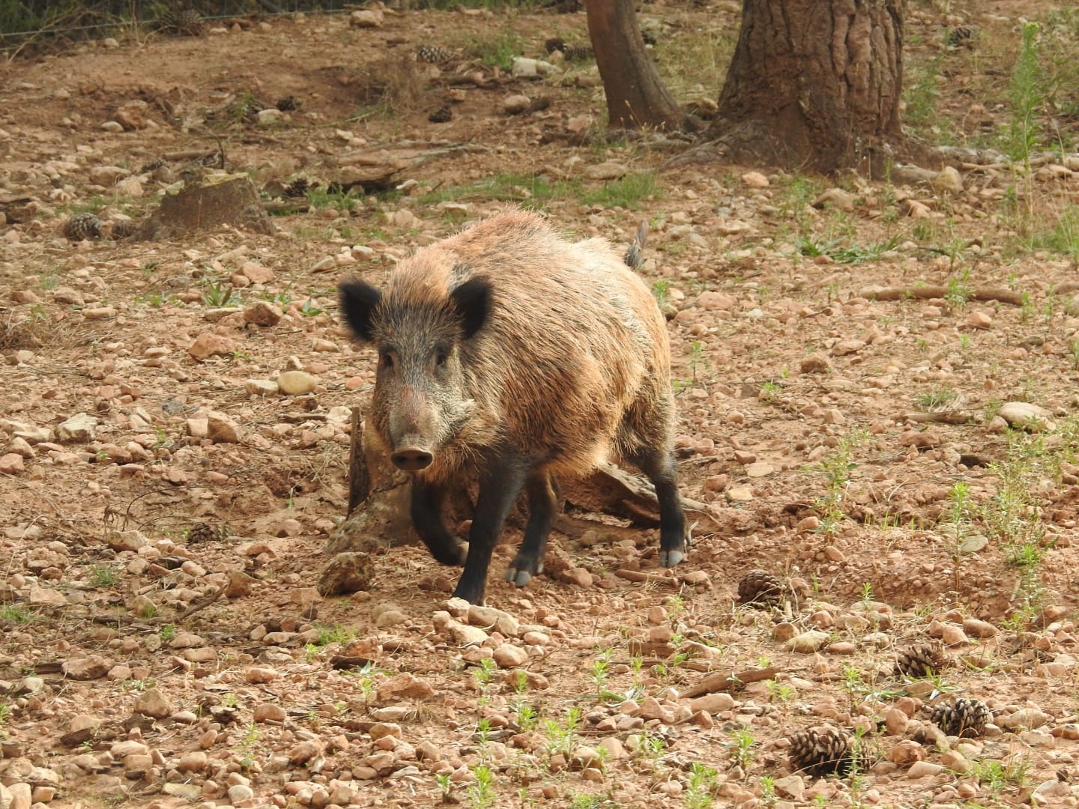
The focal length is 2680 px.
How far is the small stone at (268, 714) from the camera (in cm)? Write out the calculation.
Opposite edges: (253, 714), (286, 715)
True size ≈ 10.3 cm
Size in the image = √((286 - 253)² + (715 - 714)²) = 33 px
Depth = focal length × true size / size in the image = 2680 × 10.3 / 33 = 836.5 cm
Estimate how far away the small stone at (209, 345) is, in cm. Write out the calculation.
Opposite edges: (188, 351), (236, 343)
True size ≈ 28.6 cm
Size in the image = √((236 - 188)² + (351 - 343)²) = 49 px
Depth = focal length × true size / size in the image = 2680 × 28.6 / 49 = 1564.2 cm
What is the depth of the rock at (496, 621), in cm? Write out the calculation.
Opposite edges: (467, 611), (520, 628)
True size ≈ 20.6 cm
Size in the image = √((520 - 467)² + (628 - 611)²) = 56 px
Depth = focal length × true size / size in the image = 2680 × 20.6 / 56 = 985.9 cm
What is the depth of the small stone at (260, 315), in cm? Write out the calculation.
Opposite edges: (244, 310), (281, 318)
True size ≈ 23.1 cm
Size in the image = √((281 - 244)² + (318 - 310)²) = 38 px
Depth = focal length × true size / size in the image = 2680 × 23.1 / 38 = 1629.2 cm
